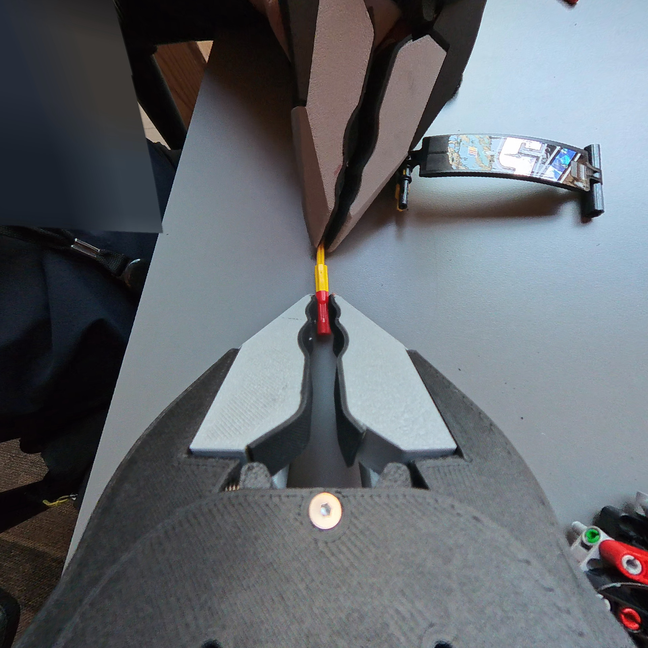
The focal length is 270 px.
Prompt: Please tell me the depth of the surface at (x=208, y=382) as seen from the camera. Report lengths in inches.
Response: Its depth is about 3.2 in.

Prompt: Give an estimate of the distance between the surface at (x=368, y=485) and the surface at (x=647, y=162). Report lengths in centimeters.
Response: Somewhere around 21.9 cm.

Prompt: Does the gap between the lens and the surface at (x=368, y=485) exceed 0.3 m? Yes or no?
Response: No

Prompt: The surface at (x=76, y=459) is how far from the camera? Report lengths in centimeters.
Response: About 24.5 cm from the camera.

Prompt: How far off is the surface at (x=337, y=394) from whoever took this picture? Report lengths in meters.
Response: Close to 0.084 m.

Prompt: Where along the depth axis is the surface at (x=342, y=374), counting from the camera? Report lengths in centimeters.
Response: Roughly 8.7 cm.

